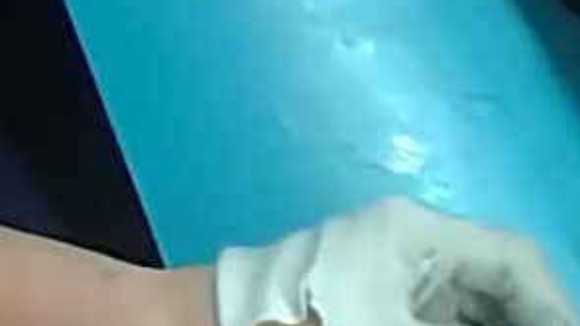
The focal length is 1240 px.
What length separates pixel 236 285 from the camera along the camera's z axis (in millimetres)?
373

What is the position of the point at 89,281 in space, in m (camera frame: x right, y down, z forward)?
(-0.063, 0.038, 0.394)

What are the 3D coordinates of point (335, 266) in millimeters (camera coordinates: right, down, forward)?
(14, 31, 369)

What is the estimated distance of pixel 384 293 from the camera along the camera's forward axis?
36.9 centimetres

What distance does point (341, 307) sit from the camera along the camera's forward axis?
363mm

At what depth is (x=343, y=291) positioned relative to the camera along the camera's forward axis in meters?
0.36

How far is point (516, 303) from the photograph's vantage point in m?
0.39

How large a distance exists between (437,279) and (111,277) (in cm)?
10.3

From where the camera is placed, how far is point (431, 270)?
386 millimetres

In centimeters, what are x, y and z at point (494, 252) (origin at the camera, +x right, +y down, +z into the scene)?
(6.3, 2.8, 38.2)

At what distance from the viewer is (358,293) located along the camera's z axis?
366mm

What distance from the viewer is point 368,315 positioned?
0.37 metres

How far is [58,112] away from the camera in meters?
0.73
